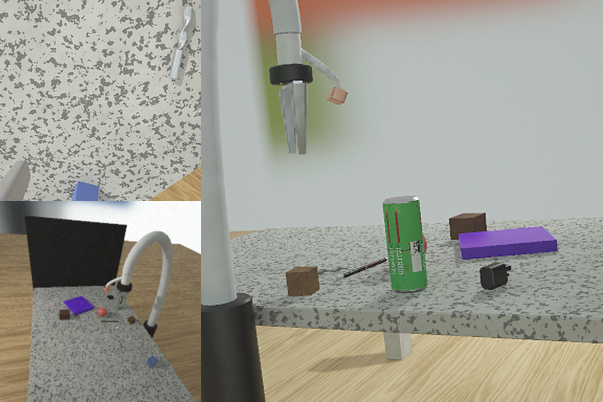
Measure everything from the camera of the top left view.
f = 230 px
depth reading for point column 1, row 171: 16 inches
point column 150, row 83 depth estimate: 12 inches
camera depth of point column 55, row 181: 16 inches
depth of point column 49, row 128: 14 inches
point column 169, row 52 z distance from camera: 12 inches
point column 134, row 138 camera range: 14 inches
